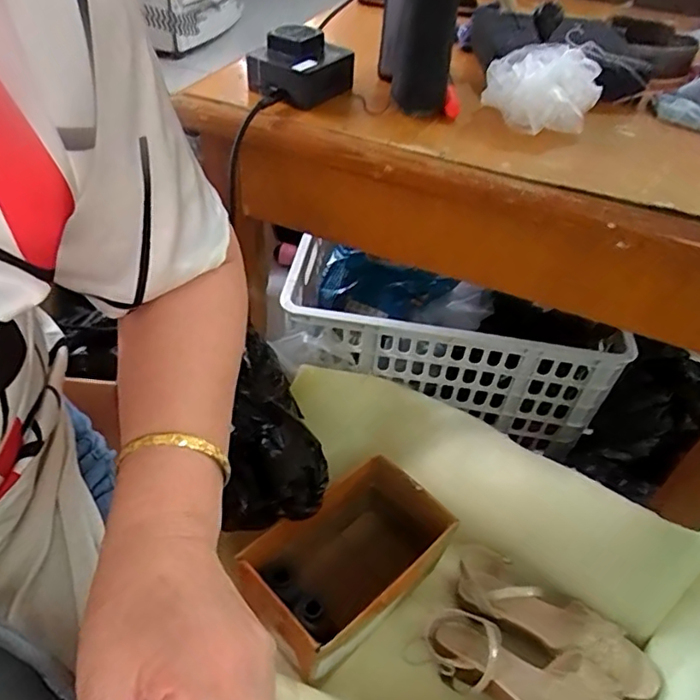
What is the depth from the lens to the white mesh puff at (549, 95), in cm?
50.0
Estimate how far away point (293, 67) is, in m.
0.505
